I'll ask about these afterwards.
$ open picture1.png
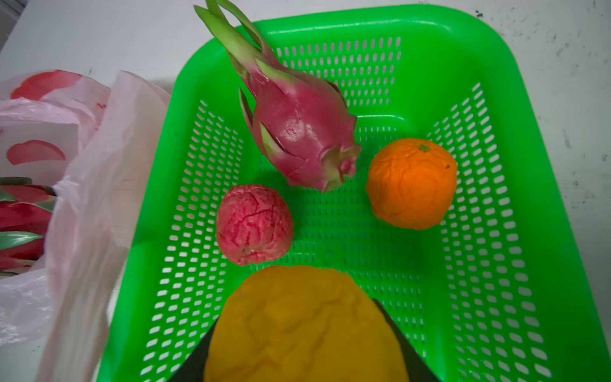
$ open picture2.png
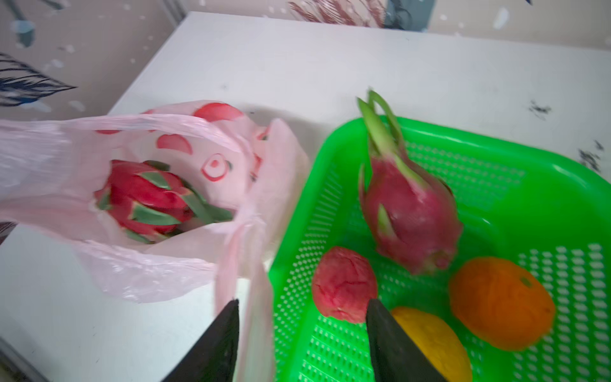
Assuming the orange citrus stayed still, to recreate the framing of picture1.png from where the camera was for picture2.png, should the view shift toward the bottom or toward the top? toward the bottom
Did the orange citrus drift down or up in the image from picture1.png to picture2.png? down
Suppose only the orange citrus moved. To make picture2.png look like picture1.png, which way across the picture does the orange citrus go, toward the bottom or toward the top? toward the top
